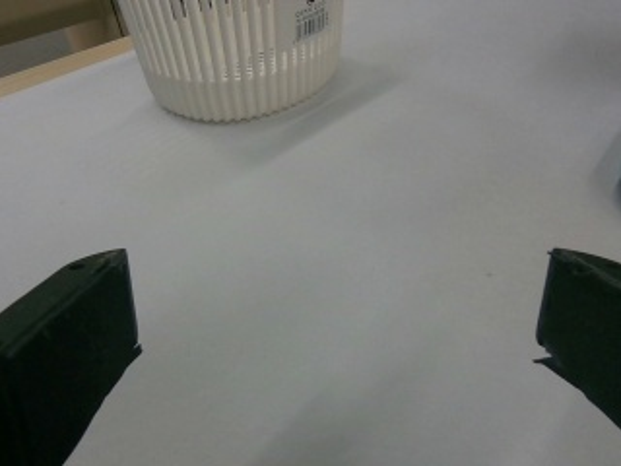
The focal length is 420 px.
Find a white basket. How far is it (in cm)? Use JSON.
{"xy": [237, 55], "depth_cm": 25.7}
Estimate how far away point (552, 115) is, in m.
0.28
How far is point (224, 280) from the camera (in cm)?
19.6
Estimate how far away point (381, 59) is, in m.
0.36
